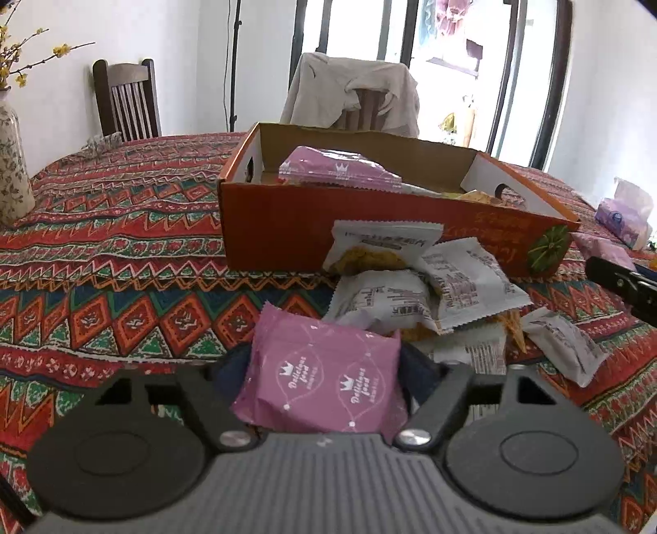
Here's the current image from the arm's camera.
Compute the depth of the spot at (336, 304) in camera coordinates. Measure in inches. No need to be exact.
About 8 in.

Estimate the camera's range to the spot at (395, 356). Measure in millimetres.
About 131 mm.

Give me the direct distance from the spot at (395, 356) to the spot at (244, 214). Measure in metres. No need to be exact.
About 0.13 m.

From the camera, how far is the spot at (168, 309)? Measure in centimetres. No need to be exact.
About 18 cm.

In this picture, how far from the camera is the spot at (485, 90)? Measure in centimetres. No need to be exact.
About 299 cm.

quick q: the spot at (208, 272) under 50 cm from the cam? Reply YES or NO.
YES.

